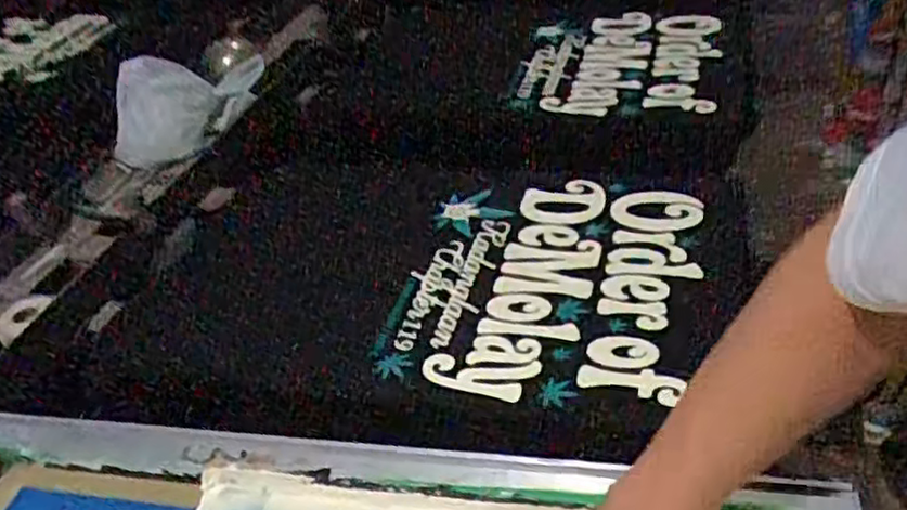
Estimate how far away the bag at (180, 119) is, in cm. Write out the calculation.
Edge pixels: (115, 98), (255, 98)
True size ≈ 20.2 cm
Size in pixels = 255 - 115 = 140 px
Focal length ≈ 770 px
Depth = focal length × true size / size in pixels = 770 × 20.2 / 140 = 111.1 cm
